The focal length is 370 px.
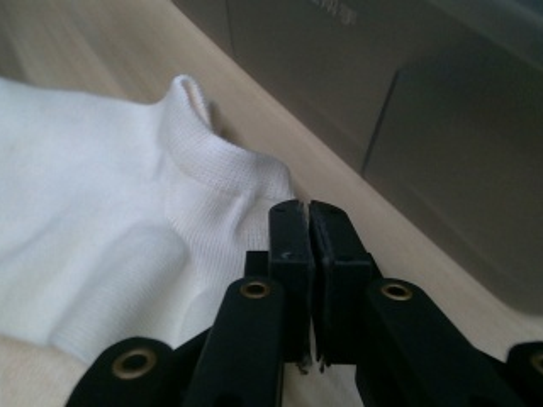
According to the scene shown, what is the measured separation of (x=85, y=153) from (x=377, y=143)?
8.5 centimetres

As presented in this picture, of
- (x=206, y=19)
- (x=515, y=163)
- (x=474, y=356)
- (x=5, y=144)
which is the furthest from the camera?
(x=206, y=19)

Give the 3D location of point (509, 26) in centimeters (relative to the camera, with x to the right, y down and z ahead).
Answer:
(3.6, -2.6, 5.5)

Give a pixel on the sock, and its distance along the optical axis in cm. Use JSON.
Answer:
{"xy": [61, 221], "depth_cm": 9.4}

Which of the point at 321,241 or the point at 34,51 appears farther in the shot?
the point at 34,51

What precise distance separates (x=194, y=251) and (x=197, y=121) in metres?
0.03

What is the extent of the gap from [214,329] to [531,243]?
77 millimetres

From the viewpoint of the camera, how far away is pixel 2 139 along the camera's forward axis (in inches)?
3.96

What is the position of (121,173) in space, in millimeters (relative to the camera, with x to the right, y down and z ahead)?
(-41, -8, 101)

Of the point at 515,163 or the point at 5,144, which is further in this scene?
the point at 5,144

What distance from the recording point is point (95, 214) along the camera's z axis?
95mm

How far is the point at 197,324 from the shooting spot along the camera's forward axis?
8.5cm

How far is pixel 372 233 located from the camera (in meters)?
0.12

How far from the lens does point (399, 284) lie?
0.07 meters

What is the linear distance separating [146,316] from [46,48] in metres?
0.15

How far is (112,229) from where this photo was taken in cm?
9.3

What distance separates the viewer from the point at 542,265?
0.09 meters

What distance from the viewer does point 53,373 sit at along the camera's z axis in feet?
0.32
